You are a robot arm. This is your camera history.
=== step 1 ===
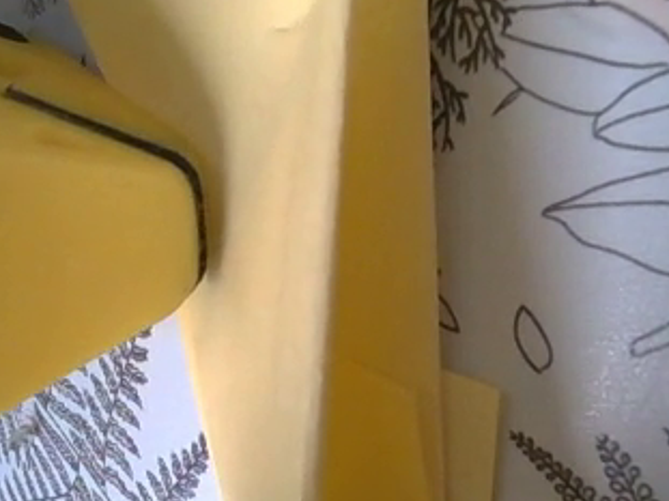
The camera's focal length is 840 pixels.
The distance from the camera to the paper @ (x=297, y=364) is 0.081 m.
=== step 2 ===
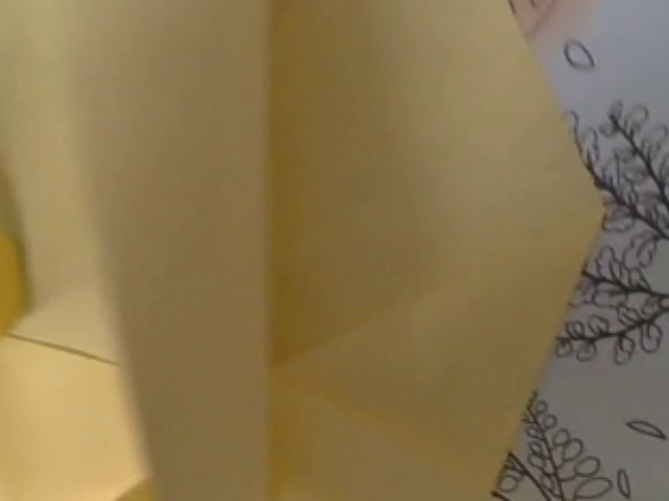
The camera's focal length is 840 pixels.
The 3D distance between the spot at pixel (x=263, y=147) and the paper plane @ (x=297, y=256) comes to 0.016 m.
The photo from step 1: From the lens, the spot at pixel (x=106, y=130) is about 0.088 m away.
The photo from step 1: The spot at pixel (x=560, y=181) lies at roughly 0.067 m from the camera.
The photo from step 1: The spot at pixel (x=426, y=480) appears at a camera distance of 0.077 m.
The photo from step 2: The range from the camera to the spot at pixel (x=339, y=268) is 0.122 m.
